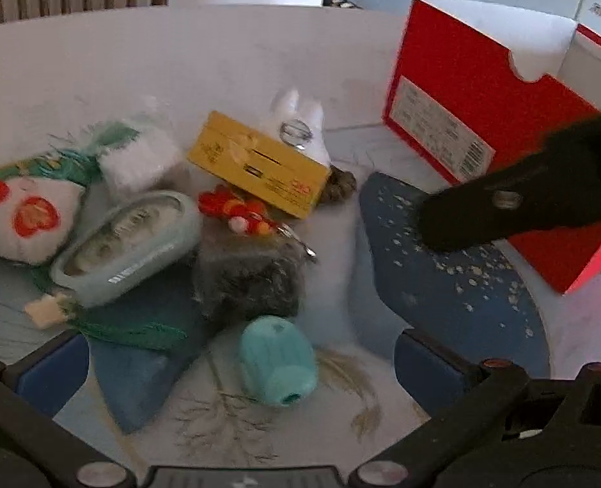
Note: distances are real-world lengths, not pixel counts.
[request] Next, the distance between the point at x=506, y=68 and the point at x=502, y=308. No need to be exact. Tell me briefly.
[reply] ~15 centimeters
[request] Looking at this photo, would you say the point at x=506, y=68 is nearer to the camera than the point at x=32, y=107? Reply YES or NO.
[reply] YES
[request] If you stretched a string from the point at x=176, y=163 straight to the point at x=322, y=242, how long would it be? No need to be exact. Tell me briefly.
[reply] Roughly 9 centimeters.
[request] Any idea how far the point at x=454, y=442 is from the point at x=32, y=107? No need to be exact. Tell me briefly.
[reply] Roughly 36 centimeters.
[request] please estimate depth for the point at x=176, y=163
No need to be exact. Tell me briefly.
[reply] Maybe 26 centimeters.
